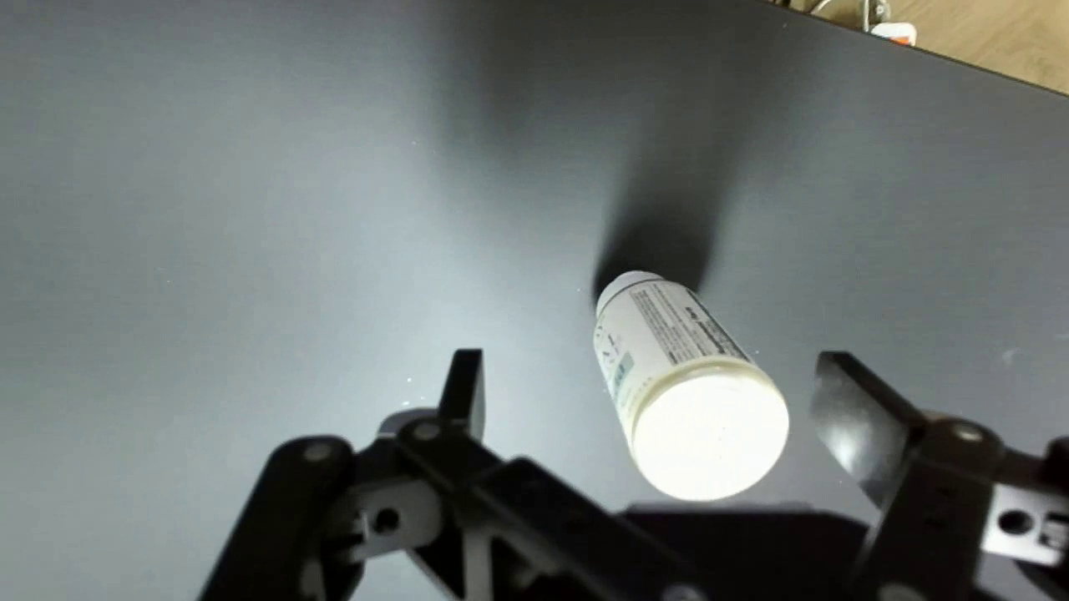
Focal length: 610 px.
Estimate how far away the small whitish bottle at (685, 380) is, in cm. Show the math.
True size ~ 5.0 cm
Opposite edges: (624, 435), (733, 338)
Size in pixels = sqrt((733 - 624)**2 + (435 - 338)**2) = 146 px
Depth = focal length * true size / size in pixels = 610 * 5.0 / 146 = 20.9 cm
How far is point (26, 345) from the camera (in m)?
0.282
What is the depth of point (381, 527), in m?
0.113
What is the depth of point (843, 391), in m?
0.144
